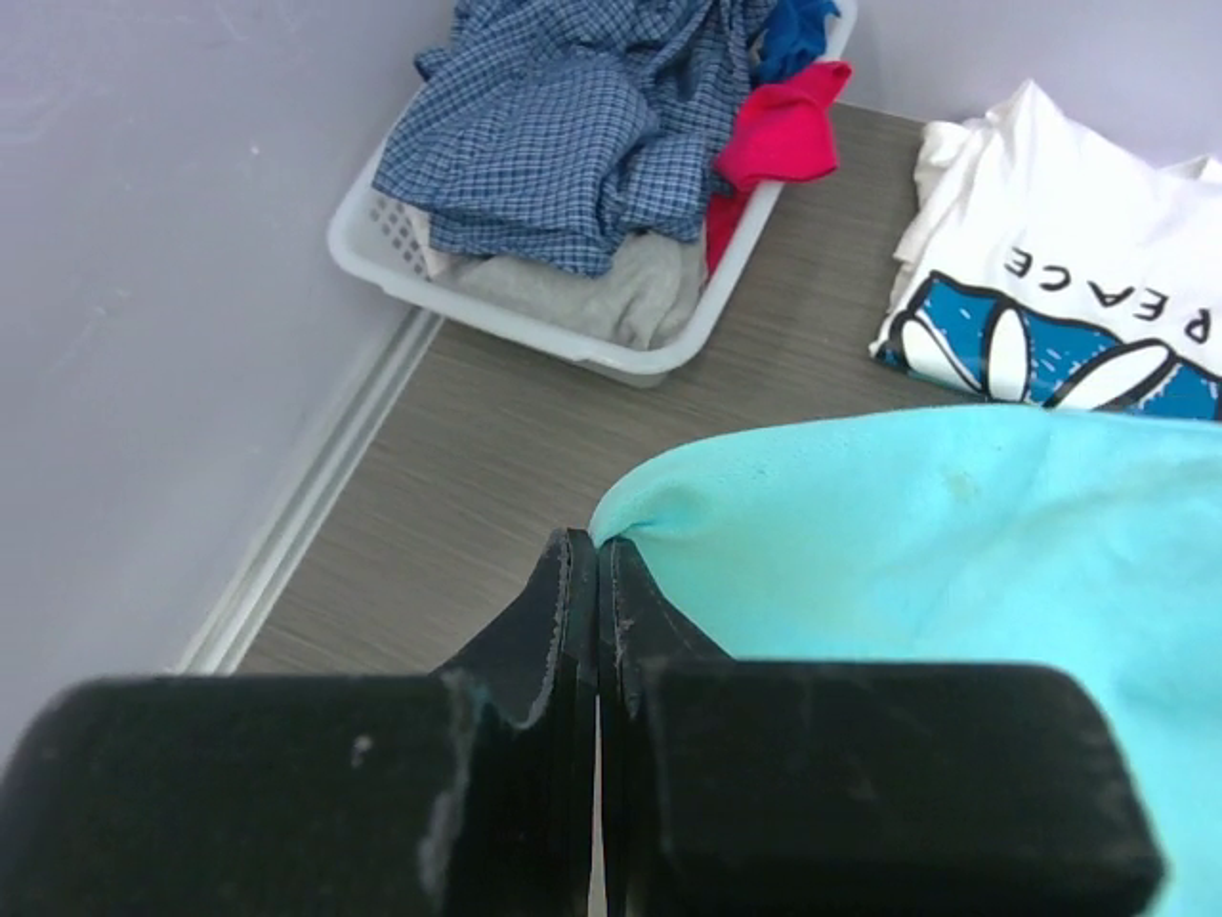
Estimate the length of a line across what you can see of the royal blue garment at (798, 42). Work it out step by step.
True size ≈ 4.1 cm
Edges: (765, 35), (825, 48)
Size in the image = √((825 - 765)² + (48 - 35)²) = 61 px
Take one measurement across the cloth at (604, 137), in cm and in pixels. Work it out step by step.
True size ≈ 21.4 cm
Edges: (390, 137), (728, 137)
Size in the image = 728 - 390 = 338 px
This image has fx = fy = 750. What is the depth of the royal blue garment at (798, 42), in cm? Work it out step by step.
Distance from the camera = focal length · true size / size in the image = 750 · 4.1 / 61 = 50.4 cm
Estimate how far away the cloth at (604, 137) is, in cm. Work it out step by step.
Distance from the camera = focal length · true size / size in the image = 750 · 21.4 / 338 = 47.5 cm
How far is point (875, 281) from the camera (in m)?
0.545
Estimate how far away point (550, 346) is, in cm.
43.8
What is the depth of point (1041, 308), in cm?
47.9
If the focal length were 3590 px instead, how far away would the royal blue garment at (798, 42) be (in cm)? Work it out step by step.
Distance from the camera = focal length · true size / size in the image = 3590 · 4.1 / 61 = 241.3 cm
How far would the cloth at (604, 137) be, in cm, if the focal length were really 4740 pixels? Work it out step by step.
Distance from the camera = focal length · true size / size in the image = 4740 · 21.4 / 338 = 300.1 cm
